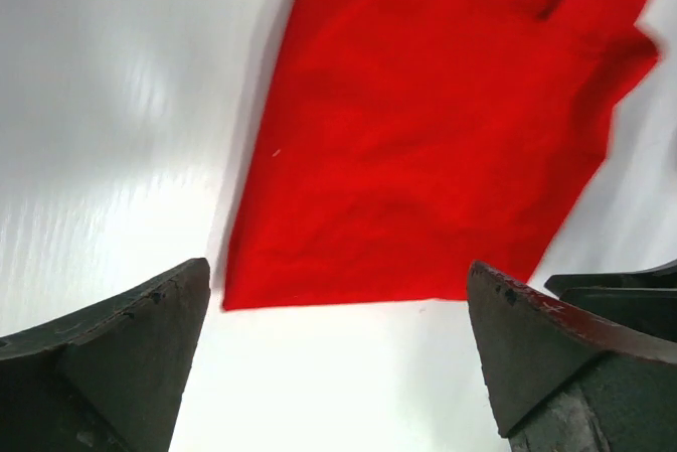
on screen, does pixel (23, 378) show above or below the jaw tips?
Pixel (23, 378) appears below the jaw tips in the image.
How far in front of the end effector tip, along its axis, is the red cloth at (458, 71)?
Close to 5.8 inches.
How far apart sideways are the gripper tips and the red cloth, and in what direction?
2.8 inches right, approximately.
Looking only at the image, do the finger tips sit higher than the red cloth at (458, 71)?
No.
